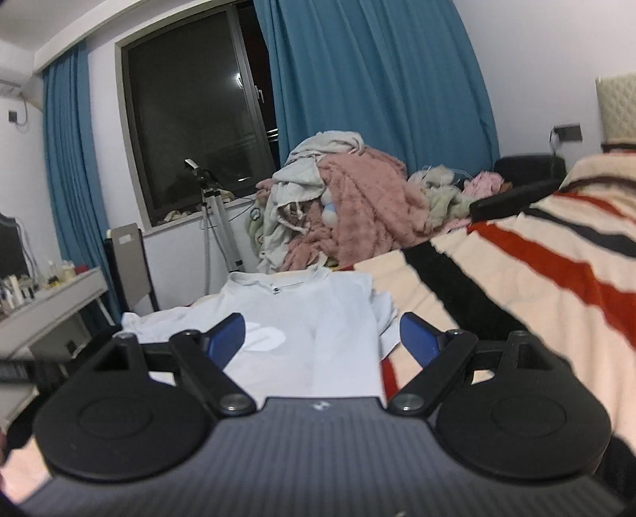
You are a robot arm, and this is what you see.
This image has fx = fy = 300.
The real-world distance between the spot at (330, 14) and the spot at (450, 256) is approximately 67 inches.
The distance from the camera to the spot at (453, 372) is 3 inches.
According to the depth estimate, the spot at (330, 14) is 56 inches from the camera.
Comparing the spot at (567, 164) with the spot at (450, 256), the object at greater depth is the spot at (567, 164).
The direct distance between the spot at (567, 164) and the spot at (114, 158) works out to 107 inches.
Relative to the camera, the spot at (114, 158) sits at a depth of 60 inches.
